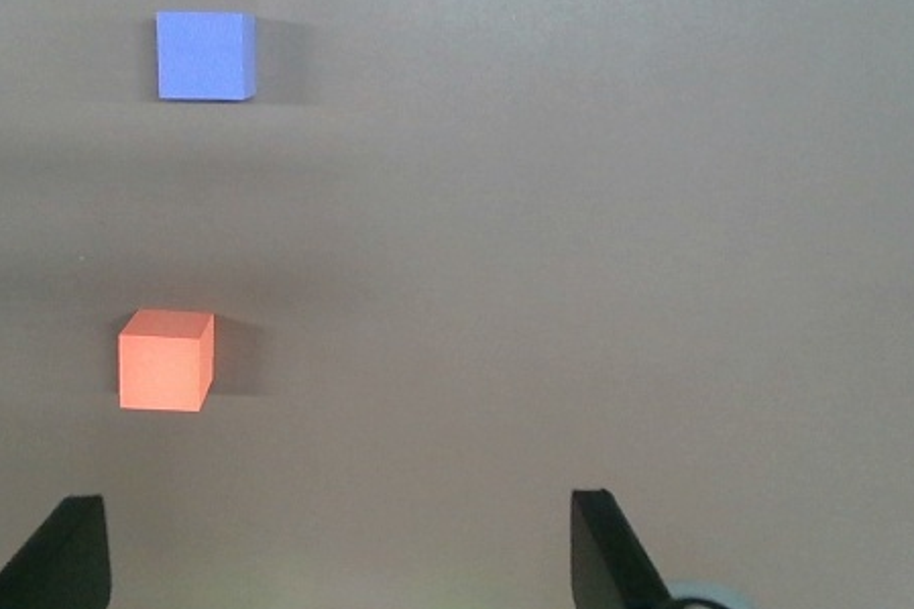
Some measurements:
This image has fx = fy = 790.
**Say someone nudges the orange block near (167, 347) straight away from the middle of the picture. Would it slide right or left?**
left

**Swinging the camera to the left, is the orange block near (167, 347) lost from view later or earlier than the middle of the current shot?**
later

